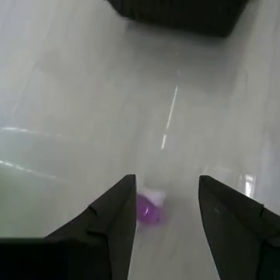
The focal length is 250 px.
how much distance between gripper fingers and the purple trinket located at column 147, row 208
4.7cm
